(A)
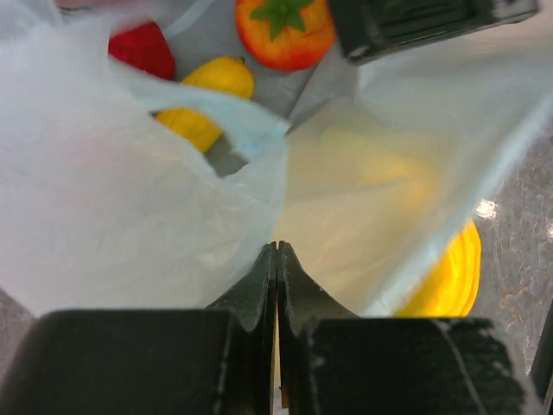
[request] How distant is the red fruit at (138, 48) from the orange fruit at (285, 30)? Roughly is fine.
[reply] The actual distance between the orange fruit at (285, 30) and the red fruit at (138, 48) is close to 0.11 meters.
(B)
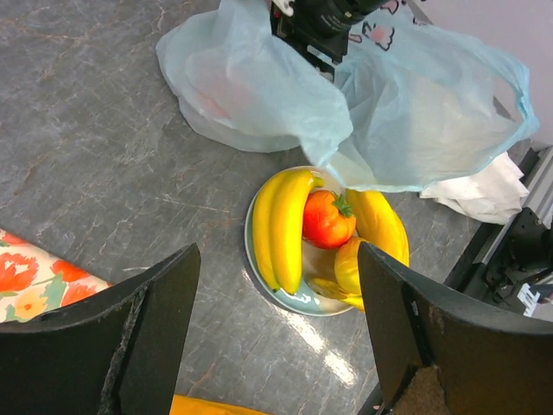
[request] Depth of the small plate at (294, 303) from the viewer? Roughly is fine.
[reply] Measured from the camera, the small plate at (294, 303) is 0.43 meters away.
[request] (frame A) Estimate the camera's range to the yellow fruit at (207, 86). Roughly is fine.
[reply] The yellow fruit at (207, 86) lies at roughly 0.26 meters from the camera.
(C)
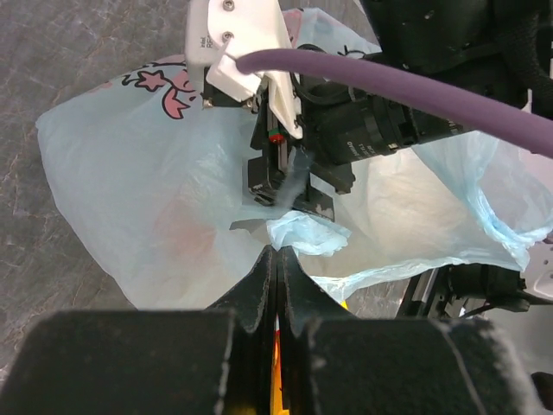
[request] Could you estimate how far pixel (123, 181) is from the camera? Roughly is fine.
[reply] In camera coordinates, pixel (123, 181) has a depth of 0.25 meters.
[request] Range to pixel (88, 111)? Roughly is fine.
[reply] The camera sees pixel (88, 111) at a depth of 0.27 meters.
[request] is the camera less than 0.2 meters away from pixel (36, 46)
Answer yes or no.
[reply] No
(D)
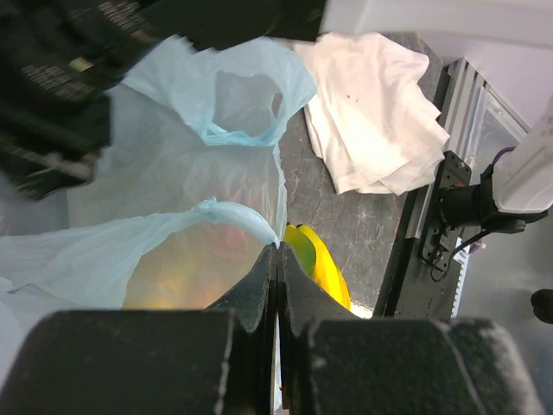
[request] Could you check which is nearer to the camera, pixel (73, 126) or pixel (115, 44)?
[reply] Between pixel (73, 126) and pixel (115, 44), the one that comes first in depth is pixel (115, 44).
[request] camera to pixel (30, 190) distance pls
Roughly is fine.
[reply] The distance between the lens and pixel (30, 190) is 0.25 meters.
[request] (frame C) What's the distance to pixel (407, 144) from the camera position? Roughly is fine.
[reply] The z-distance from the camera to pixel (407, 144) is 0.20 meters.
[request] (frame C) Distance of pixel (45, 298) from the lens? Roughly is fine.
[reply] The distance between the lens and pixel (45, 298) is 0.29 meters.
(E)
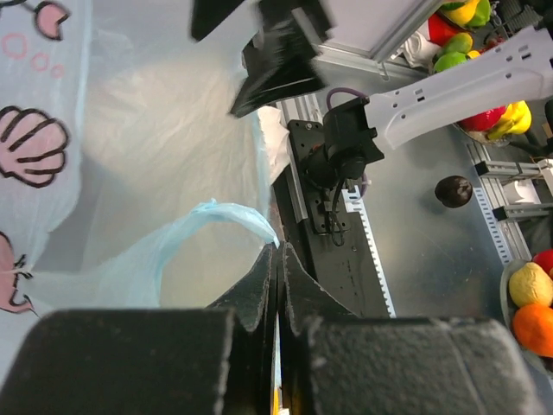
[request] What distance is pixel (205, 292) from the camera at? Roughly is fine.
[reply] Pixel (205, 292) sits 0.42 meters from the camera.
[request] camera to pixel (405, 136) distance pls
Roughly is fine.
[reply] The estimated depth of pixel (405, 136) from the camera is 0.41 meters.
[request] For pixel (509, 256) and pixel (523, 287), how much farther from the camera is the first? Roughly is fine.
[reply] How much farther pixel (509, 256) is than pixel (523, 287) from the camera: 0.10 meters.
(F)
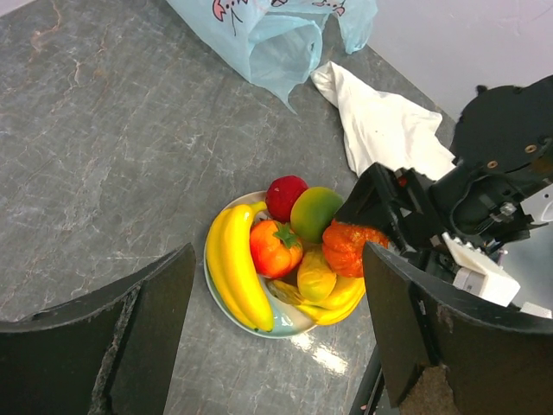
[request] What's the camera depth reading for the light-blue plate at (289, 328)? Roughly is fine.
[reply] The light-blue plate at (289, 328) lies at roughly 0.46 meters from the camera.
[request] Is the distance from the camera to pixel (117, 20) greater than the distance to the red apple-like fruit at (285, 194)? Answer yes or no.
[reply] Yes
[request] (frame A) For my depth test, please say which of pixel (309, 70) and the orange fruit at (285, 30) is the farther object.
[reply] Seen from the camera, of pixel (309, 70) and the orange fruit at (285, 30) the further one is pixel (309, 70).
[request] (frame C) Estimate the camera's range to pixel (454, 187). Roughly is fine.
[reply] The range from the camera to pixel (454, 187) is 0.25 meters.
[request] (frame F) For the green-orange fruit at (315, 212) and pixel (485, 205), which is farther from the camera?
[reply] As for the green-orange fruit at (315, 212) and pixel (485, 205), the farther away is the green-orange fruit at (315, 212).
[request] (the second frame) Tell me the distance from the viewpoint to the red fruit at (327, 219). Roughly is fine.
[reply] The camera sees the red fruit at (327, 219) at a depth of 0.40 meters.
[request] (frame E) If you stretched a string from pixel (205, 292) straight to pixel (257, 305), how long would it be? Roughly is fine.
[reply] The vector from pixel (205, 292) to pixel (257, 305) has a length of 0.35 meters.
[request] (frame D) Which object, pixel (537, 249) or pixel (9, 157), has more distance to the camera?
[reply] Comparing pixel (9, 157) and pixel (537, 249), the more distant object is pixel (537, 249).
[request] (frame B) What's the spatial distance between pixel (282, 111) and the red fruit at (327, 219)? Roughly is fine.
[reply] The 3D distance between pixel (282, 111) and the red fruit at (327, 219) comes to 0.14 meters.
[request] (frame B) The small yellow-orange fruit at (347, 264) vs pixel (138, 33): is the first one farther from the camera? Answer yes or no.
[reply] No
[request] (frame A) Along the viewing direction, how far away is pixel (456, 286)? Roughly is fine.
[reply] The estimated depth of pixel (456, 286) from the camera is 0.22 meters.
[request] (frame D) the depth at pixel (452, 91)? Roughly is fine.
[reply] The camera sees pixel (452, 91) at a depth of 0.62 meters.
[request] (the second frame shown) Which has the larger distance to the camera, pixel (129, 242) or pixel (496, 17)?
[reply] Between pixel (129, 242) and pixel (496, 17), the more distant from the lens is pixel (496, 17).
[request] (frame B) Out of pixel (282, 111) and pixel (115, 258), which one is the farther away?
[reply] Of pixel (282, 111) and pixel (115, 258), the more remote from the camera is pixel (115, 258).
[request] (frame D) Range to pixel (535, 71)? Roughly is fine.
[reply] Pixel (535, 71) lies at roughly 0.62 meters from the camera.
